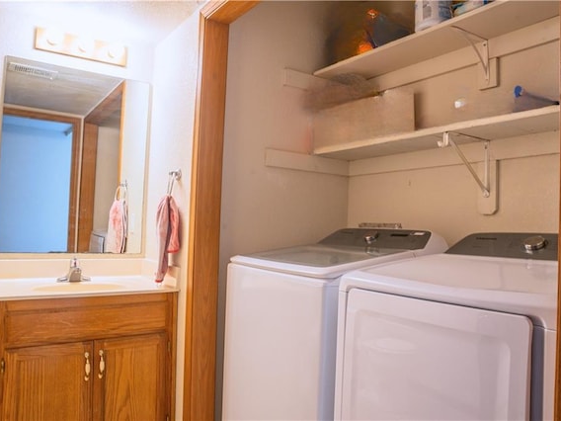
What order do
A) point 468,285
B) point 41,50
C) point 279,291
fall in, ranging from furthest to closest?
point 41,50 → point 279,291 → point 468,285

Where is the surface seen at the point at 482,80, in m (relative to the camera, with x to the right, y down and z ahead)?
(0.84, -0.54, 1.79)

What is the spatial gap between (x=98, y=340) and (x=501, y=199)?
178cm

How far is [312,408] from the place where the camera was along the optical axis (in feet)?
4.46

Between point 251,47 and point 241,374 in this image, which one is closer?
point 241,374

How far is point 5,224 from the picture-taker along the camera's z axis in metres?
2.20

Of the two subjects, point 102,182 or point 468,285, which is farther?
point 102,182

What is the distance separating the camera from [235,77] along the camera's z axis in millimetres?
2094

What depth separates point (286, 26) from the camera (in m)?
2.27

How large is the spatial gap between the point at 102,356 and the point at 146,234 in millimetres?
820

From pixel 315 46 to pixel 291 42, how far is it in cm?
17

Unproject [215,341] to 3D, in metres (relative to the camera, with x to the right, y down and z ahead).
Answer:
(-0.29, 0.59, 1.98)

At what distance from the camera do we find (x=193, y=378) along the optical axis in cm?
190

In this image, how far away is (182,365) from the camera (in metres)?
1.99

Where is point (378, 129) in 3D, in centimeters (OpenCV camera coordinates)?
(45, -37, 200)

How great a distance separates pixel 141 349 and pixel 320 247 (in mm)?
936

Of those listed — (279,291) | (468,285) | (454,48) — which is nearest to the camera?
(468,285)

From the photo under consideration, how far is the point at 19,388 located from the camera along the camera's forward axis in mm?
1718

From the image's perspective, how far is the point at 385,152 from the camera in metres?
2.12

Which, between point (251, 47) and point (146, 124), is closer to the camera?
point (251, 47)

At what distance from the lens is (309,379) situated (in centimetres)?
138

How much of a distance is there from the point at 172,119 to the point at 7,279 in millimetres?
1128

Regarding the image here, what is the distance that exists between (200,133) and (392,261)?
993mm
